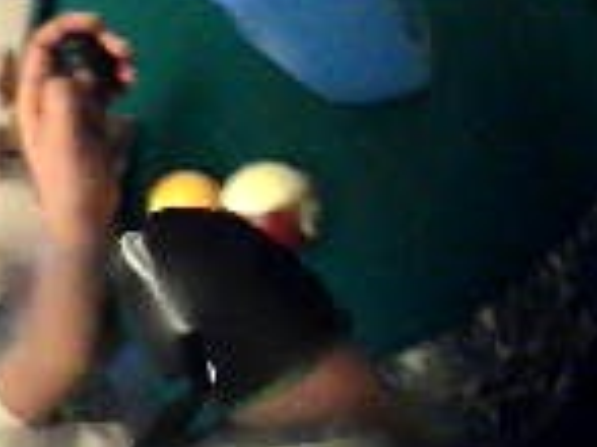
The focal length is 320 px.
Q: Compared with pixel 188,18, is pixel 310,140 farther from the camera? (Y/N)
A: N
Q: Pixel 253,201 vs pixel 144,180, which is nearer the lens?
A: pixel 253,201
Q: Tell me how far into the scene pixel 241,79 sits, measured from the camera. Use metres. A rough figure will do. Leave out the unit.
A: 0.22
Q: Guess how far pixel 180,87 is from the lens. Use metres. A rough figure will do. Leave out the unit.
A: 0.25
Q: i need the depth for pixel 375,262
Use metres. A rough figure will do. Leave out the unit.
A: 0.19
